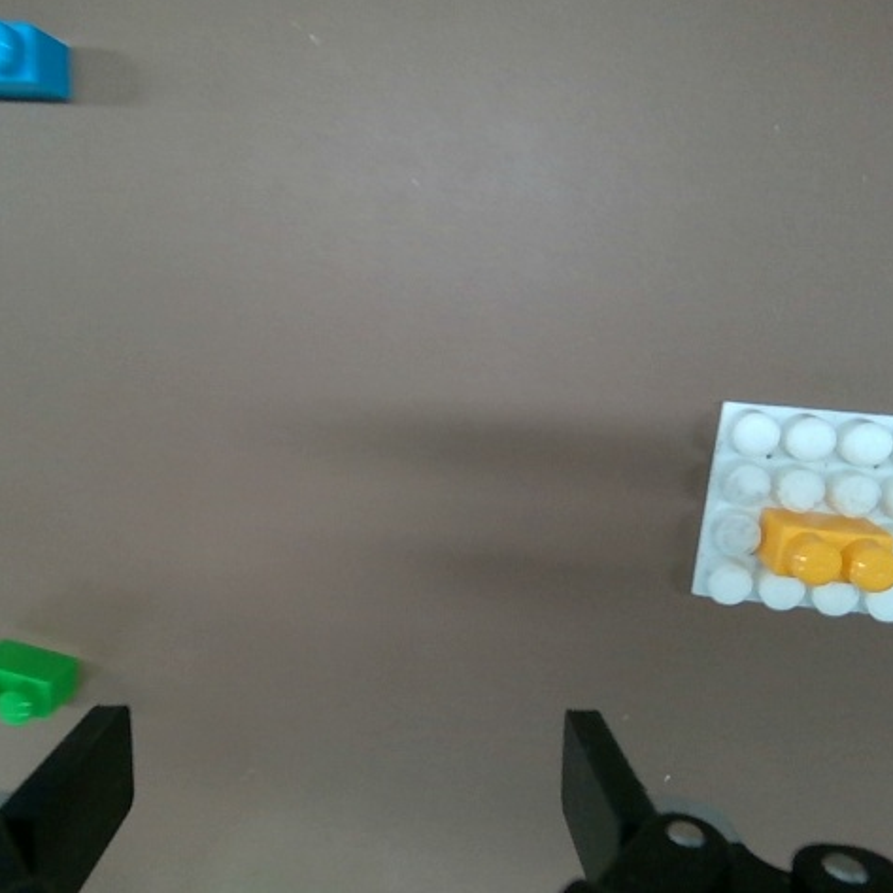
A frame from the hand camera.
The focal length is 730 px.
Query: Sideways distance, fingertips to the block near (825, 554)? Answer in a sentence.
Result: The lateral offset of the block near (825, 554) from the gripper fingertips is 250mm to the right.
Query: Operator check: the green two-stud brick near (17, 682) left or right of TCP? Answer in a sentence.
Result: In this image, the green two-stud brick near (17, 682) sits on the gripper's left.
Query: Report the distance the block near (825, 554) lies ahead of the fingertips along the gripper's heading. Answer in a sentence.
Result: Moving straight along its axis, the tool tip reaches the level of the block near (825, 554) after 242mm.
Query: Along the approach axis, how far is the green two-stud brick near (17, 682) ahead of the jaws? Answer in a sentence.
Result: In the gripper's forward direction, the gap from the tips to the green two-stud brick near (17, 682) measures 338mm.
